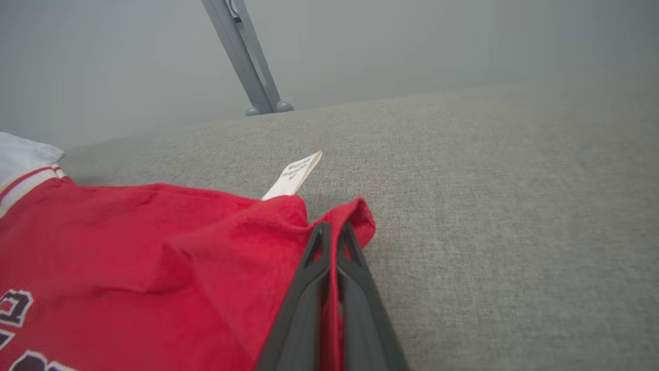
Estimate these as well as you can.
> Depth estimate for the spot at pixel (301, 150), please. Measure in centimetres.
23.3 cm.
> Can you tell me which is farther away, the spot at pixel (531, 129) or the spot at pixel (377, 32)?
The spot at pixel (377, 32).
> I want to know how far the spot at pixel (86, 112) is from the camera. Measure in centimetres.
70.4 cm.
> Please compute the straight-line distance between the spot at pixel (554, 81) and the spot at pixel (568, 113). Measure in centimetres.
6.7 cm.
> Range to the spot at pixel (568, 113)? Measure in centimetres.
19.7 cm.
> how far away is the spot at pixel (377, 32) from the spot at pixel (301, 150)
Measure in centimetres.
35.3 cm.
